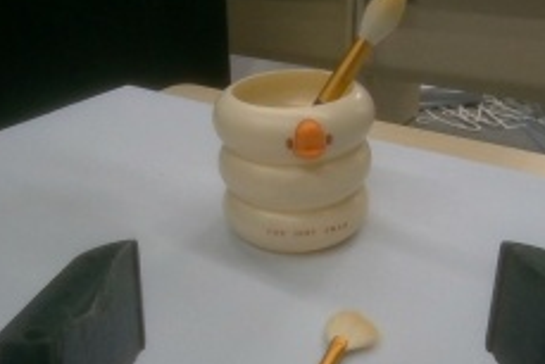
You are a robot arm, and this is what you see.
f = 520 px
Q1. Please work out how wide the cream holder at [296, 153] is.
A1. 10 cm.

